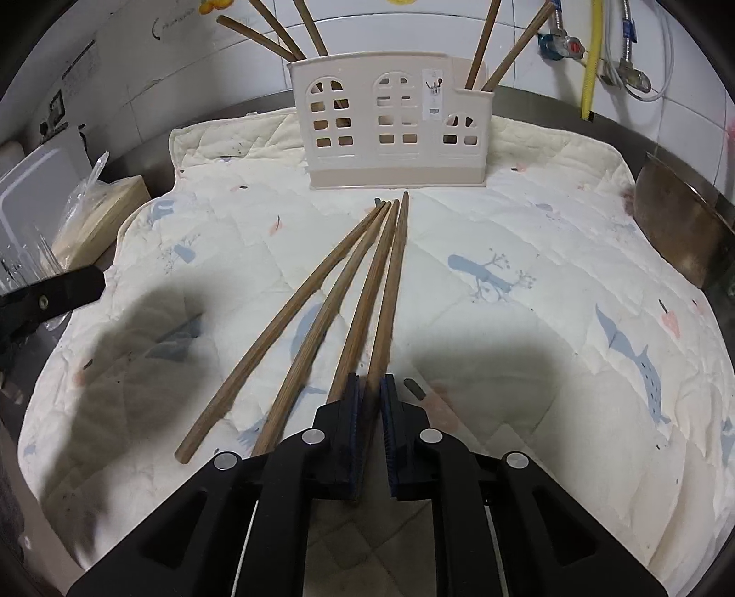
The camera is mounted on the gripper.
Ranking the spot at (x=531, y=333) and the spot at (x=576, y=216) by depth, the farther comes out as the spot at (x=576, y=216).
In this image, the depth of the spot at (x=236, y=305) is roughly 0.17 m.
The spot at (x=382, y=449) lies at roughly 0.11 m from the camera.
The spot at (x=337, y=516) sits 0.09 m from the camera.
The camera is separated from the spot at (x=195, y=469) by 0.10 m.
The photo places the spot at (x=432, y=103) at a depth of 0.20 m.
